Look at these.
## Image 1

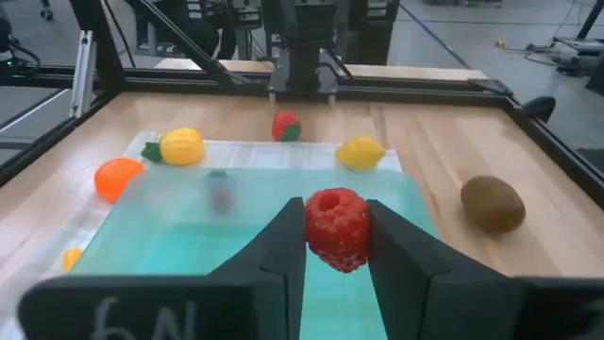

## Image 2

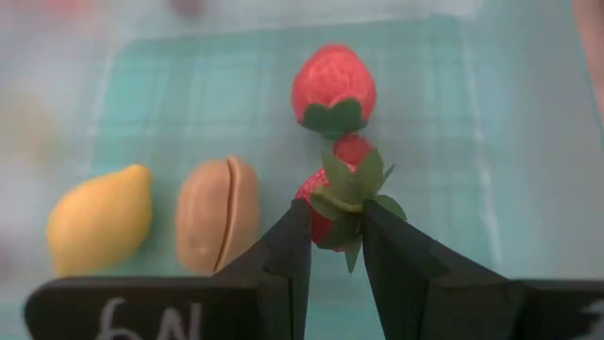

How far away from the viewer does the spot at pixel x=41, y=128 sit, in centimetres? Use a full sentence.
By my estimate, the spot at pixel x=41, y=128 is 20.8 cm from the camera.

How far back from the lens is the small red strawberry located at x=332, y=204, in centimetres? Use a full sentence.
The image puts the small red strawberry located at x=332, y=204 at a depth of 10.1 cm.

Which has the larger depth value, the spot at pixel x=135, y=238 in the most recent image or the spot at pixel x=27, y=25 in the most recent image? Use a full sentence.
Of the spot at pixel x=135, y=238 in the most recent image and the spot at pixel x=27, y=25 in the most recent image, the more remote from the camera is the spot at pixel x=27, y=25 in the most recent image.

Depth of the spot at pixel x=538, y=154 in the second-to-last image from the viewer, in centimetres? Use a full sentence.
By my estimate, the spot at pixel x=538, y=154 in the second-to-last image is 44.1 cm from the camera.

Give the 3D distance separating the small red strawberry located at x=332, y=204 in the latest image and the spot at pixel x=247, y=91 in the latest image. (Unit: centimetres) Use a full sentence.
A straight line from the small red strawberry located at x=332, y=204 in the latest image to the spot at pixel x=247, y=91 in the latest image would be 12.3 cm long.

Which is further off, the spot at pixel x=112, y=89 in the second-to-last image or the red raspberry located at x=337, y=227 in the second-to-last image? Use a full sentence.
Seen from the camera, of the spot at pixel x=112, y=89 in the second-to-last image and the red raspberry located at x=337, y=227 in the second-to-last image the further one is the spot at pixel x=112, y=89 in the second-to-last image.

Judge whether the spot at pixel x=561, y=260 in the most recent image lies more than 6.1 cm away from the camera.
Yes.

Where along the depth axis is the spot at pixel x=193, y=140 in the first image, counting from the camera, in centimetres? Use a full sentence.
The estimated depth of the spot at pixel x=193, y=140 in the first image from the camera is 37.9 cm.

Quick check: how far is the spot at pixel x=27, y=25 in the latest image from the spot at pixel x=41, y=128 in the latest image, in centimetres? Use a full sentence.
A string stretched from the spot at pixel x=27, y=25 in the latest image to the spot at pixel x=41, y=128 in the latest image would measure 9.4 cm.

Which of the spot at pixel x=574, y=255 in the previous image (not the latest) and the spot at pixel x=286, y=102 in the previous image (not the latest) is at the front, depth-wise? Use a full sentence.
For the spot at pixel x=574, y=255 in the previous image (not the latest) versus the spot at pixel x=286, y=102 in the previous image (not the latest), closer to the camera is the spot at pixel x=574, y=255 in the previous image (not the latest).

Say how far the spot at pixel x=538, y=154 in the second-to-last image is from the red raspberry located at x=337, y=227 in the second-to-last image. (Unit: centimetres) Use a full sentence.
The estimated distance from the red raspberry located at x=337, y=227 in the second-to-last image to the spot at pixel x=538, y=154 in the second-to-last image is 48.5 cm.

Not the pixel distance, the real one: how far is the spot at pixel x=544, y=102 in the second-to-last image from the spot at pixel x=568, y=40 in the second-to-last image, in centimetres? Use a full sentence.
The 3D distance between the spot at pixel x=544, y=102 in the second-to-last image and the spot at pixel x=568, y=40 in the second-to-last image comes to 417.6 cm.

